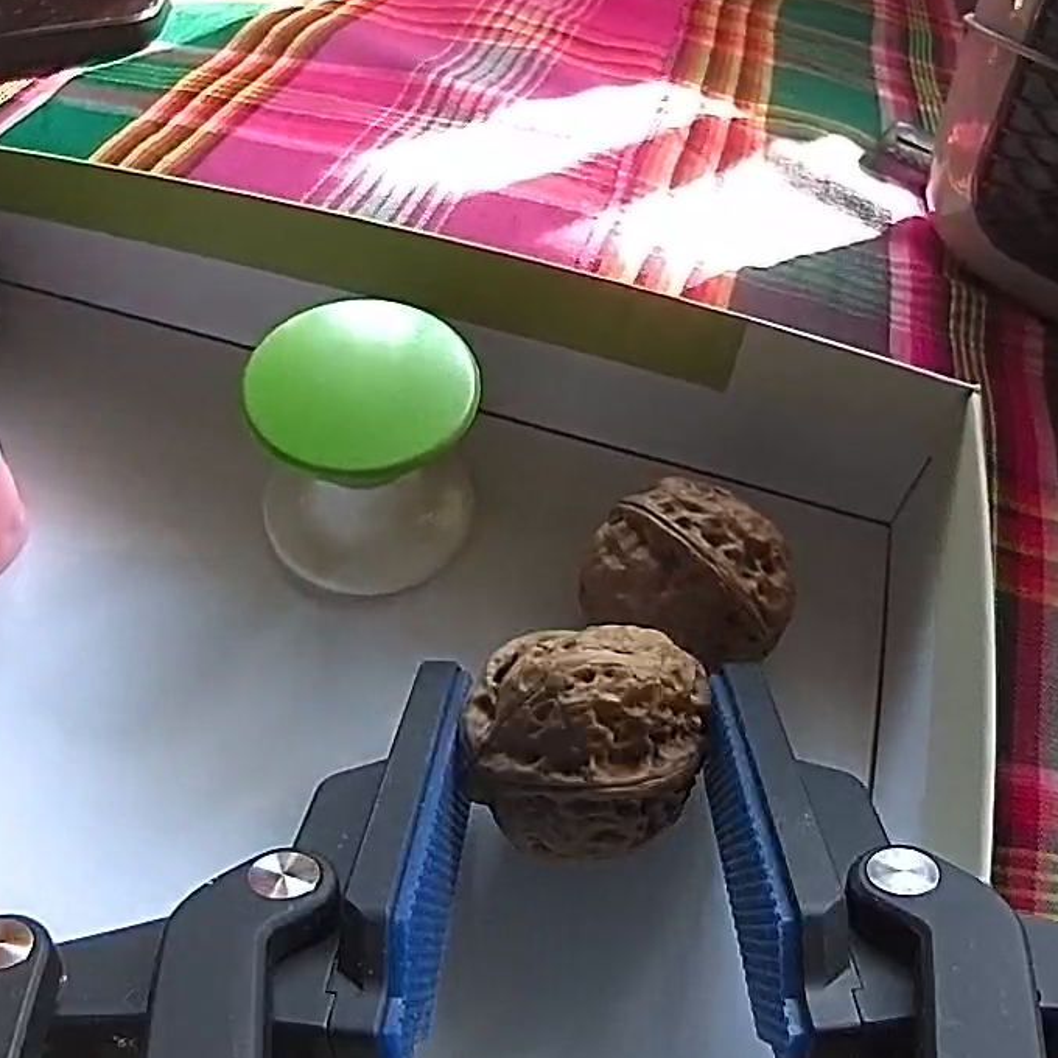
Operator: Suppose the walnut near (582, 724) gets towed away from the green knob near (366, 386). Which side of the walnut near (582, 724) is at the front, left or right?
Robot: right
Operator: Taking the top-left corner as the origin, which would have the maximum y pixel coordinate, the green knob near (366, 386) or the walnut near (582, 724)?
Robot: the walnut
Operator: The green knob near (366, 386) sits toward which compass direction, west or east, if this photo was taken with the camera level and looking south?
Robot: east
Operator: If the photo is cropped starting at the lower edge, would the walnut near (582, 724) be removed before the green knob near (366, 386)?
Robot: yes
